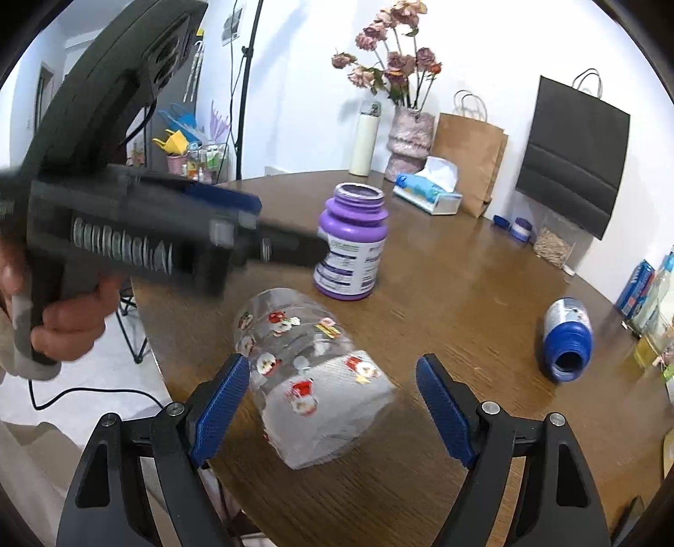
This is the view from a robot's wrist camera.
Quick one: depth of pixel <382, 105>, in metres? 0.738 m
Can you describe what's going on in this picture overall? A brown table holds a purple bottle, a blue and white bottle lying on its side, a clear container with Santa-like pictures on it, and a vase of dried-looking flowers near a white wall. On the left, a person's hand holds a black device that reaches over the table. Two black jaws with blue pads extend in from the bottom of the view.
Of pixel <370, 118> and pixel <132, 219>, which one is farther from the camera? pixel <370, 118>
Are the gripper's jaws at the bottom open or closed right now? They are open.
Which has the larger distance to the camera, the brown table at <464, 286> or pixel <138, 337>? pixel <138, 337>
Does pixel <148, 306> sit beyond the 0.095 m mark from the camera? yep
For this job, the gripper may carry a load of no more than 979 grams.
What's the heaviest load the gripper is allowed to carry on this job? The heaviest load allowed is 979 grams.
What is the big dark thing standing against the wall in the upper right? It is a black bag with handles.
